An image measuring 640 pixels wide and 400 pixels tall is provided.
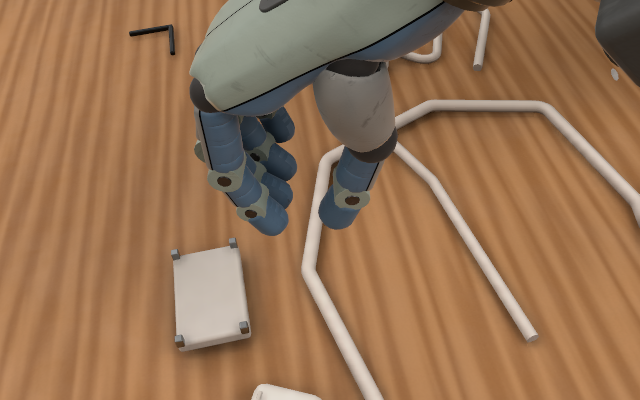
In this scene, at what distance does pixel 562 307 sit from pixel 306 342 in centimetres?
19.8

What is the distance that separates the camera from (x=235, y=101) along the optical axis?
194 millimetres

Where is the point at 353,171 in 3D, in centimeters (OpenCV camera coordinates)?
(1.2, -1.1, 22.4)

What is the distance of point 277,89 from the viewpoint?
18.9 centimetres

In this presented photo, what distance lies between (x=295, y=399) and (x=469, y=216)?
230 millimetres

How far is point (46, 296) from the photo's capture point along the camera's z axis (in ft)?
1.664

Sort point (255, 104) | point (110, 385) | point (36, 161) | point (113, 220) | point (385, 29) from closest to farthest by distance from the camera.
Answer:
point (385, 29), point (255, 104), point (110, 385), point (113, 220), point (36, 161)

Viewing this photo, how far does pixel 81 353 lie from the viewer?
0.469 metres

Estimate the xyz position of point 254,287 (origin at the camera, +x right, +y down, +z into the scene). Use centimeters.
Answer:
(-5.4, 7.2, 49.8)

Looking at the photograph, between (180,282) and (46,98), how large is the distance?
338mm

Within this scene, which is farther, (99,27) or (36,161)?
(99,27)

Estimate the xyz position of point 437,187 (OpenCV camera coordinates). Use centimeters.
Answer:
(10.6, -1.1, 54.6)

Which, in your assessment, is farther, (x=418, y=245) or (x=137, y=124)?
(x=137, y=124)

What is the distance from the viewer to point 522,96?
0.634m

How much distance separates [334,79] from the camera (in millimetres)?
183

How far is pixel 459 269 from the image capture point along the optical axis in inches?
19.53

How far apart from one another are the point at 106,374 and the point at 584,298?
0.369 meters

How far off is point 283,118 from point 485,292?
280 millimetres

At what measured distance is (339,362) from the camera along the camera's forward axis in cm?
44.9

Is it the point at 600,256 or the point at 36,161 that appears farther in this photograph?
the point at 36,161

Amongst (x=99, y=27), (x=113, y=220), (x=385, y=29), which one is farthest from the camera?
(x=99, y=27)

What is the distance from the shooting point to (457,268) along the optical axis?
1.630ft

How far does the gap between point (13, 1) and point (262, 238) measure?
0.578 meters
